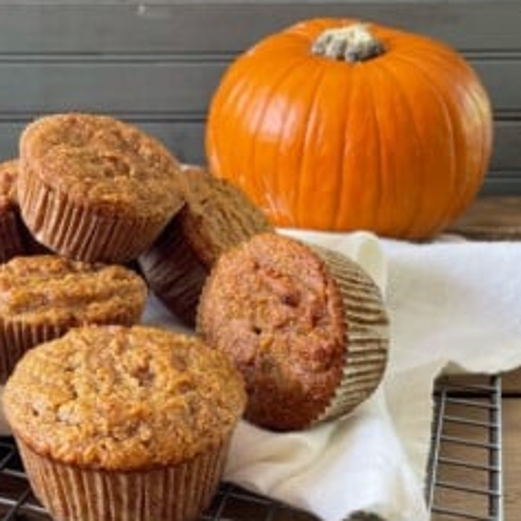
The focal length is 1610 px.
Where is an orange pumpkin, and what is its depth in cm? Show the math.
Pixel: (352, 128)
Edges: (207, 113), (491, 146)
Size in the image = sqrt((491 - 207)^2 + (146 - 113)^2) = 286 px
Physical size: about 13.5 cm
Distance = focal length * physical size / size in the image = 1610 * 13.5 / 286 = 76.0 cm
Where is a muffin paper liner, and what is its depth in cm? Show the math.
Pixel: (126, 493)
Edges: (36, 495), (214, 493)
Size in the image = sqrt((214 - 36)^2 + (495 - 493)^2) = 178 px
Physical size: about 5.7 cm
Distance = focal length * physical size / size in the image = 1610 * 5.7 / 178 = 51.6 cm
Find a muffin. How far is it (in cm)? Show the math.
Pixel: (124, 427)
Edges: (7, 420), (231, 431)
Size in the image = sqrt((231 - 7)^2 + (431 - 420)^2) = 224 px
Physical size: about 7.2 cm
Distance = focal length * physical size / size in the image = 1610 * 7.2 / 224 = 51.8 cm
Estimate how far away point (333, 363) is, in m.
0.549
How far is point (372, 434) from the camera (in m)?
0.544
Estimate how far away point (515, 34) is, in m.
0.890
